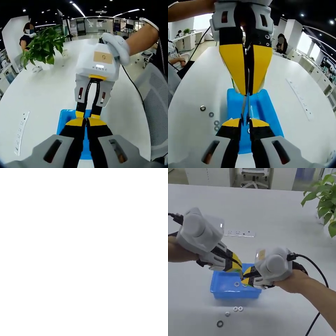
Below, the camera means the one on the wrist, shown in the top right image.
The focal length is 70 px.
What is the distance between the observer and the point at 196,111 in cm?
16.5

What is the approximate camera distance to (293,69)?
640 mm

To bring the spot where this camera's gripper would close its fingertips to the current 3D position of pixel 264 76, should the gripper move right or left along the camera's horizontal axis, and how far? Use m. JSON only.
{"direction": "right", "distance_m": 0.017}

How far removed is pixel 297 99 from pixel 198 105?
16.86 inches

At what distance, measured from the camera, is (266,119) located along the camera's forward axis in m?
0.20

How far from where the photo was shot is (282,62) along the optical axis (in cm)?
68.3

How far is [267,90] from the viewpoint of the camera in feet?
1.04

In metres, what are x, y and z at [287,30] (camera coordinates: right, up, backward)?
(2.058, 3.036, -3.033)

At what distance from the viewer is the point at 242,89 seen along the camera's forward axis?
0.07m

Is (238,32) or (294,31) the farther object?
(294,31)

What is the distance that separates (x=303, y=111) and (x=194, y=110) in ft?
1.46

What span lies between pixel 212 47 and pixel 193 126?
2.188ft

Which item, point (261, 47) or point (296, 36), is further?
point (296, 36)

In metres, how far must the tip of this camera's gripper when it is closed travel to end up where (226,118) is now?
0.10

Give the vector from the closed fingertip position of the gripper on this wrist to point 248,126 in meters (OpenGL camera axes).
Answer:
(-0.004, -0.054, -0.060)

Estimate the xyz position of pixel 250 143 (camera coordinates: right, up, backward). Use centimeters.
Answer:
(0.0, -15.4, -14.7)

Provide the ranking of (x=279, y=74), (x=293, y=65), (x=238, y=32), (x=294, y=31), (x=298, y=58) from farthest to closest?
(x=294, y=31), (x=298, y=58), (x=293, y=65), (x=279, y=74), (x=238, y=32)

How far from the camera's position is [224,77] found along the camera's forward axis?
309 mm

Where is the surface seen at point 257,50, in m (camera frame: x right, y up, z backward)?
(0.006, 0.033, -0.067)

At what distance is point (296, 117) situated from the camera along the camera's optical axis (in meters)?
0.24

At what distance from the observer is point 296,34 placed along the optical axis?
9.465 ft

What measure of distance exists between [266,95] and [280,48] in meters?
2.26

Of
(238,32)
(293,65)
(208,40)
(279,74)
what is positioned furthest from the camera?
(208,40)

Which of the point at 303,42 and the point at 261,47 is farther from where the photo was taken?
the point at 303,42

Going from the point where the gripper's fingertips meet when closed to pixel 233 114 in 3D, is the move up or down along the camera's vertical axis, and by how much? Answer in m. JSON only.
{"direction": "down", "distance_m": 0.025}

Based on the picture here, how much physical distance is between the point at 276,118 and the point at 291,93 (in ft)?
0.75

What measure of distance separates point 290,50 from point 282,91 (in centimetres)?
225.8
